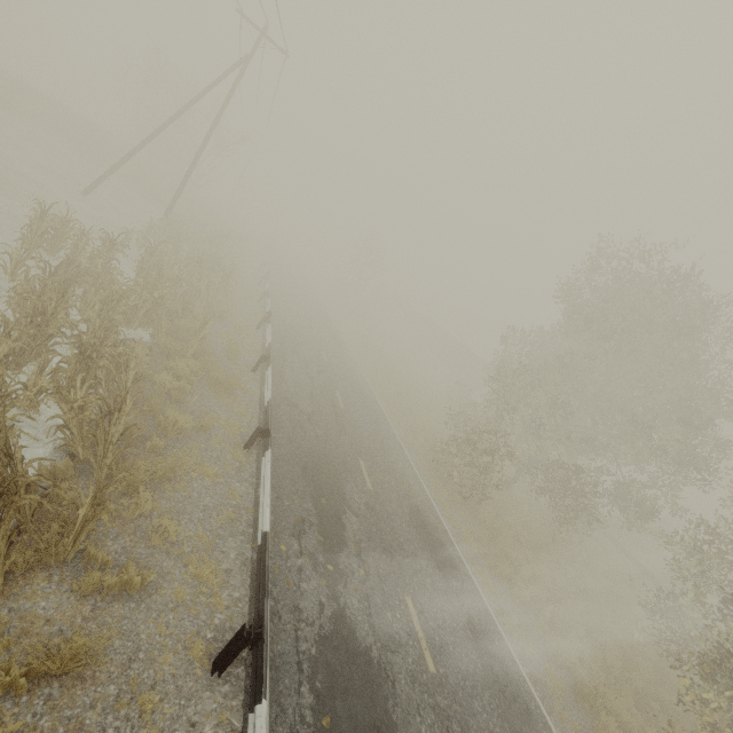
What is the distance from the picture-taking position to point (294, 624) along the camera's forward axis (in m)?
6.27

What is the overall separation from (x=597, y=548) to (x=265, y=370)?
25.5 metres

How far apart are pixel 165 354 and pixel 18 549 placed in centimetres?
756

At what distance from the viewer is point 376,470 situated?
1309 cm

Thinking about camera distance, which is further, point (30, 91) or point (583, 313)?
point (30, 91)

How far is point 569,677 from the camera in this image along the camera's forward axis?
1054 cm

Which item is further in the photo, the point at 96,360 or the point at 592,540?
the point at 592,540

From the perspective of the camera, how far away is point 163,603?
545cm

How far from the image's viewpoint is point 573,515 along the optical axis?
16.5 m

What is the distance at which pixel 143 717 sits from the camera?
14.1 ft

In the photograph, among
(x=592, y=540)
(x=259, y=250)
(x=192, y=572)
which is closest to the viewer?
(x=192, y=572)

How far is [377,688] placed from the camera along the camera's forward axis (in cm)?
617

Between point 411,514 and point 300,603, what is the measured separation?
237 inches

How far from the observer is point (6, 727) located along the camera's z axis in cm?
364

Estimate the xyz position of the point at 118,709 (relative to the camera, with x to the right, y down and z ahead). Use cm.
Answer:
(-286, 396, 423)

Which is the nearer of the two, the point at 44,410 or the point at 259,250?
the point at 44,410

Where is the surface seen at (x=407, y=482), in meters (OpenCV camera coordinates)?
(1.55, 4.44, 14.01)

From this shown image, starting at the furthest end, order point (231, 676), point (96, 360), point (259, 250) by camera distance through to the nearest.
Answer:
point (259, 250), point (96, 360), point (231, 676)

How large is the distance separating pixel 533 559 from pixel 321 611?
490 inches

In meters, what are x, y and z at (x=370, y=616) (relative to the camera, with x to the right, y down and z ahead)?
(0.08, 5.02, 7.36)

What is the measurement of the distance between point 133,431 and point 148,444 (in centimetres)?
46
